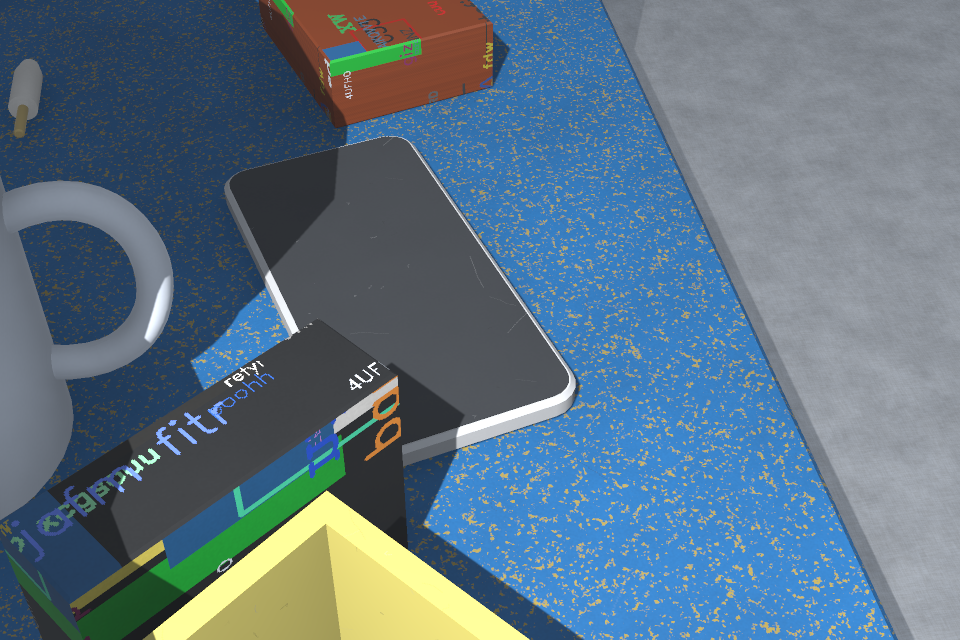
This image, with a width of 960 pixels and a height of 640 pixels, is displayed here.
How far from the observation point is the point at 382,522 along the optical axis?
0.312 m

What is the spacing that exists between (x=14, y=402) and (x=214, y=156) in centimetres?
16.3

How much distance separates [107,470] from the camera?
0.262m

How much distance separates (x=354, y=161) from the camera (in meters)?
0.448

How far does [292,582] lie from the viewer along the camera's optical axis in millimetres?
251

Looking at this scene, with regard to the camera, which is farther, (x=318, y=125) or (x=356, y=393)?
(x=318, y=125)

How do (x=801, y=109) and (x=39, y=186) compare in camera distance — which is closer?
(x=39, y=186)

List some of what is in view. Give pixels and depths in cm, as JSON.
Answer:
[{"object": "plug", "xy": [25, 94], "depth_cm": 47.6}]

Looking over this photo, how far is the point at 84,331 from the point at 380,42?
0.514 ft

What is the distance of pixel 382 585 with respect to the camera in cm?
24.7

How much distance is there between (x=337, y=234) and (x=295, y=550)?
0.187 m

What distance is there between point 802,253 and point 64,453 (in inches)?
58.91

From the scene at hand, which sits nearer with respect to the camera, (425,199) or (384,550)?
(384,550)

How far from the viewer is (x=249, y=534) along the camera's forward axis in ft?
0.891

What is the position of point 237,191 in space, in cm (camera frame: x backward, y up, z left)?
(-43.4, 4.5, 8.4)

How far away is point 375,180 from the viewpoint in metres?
0.439

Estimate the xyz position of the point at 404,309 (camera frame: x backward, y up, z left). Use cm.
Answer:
(-39.0, 0.3, 2.4)

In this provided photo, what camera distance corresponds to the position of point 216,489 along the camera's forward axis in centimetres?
25.9
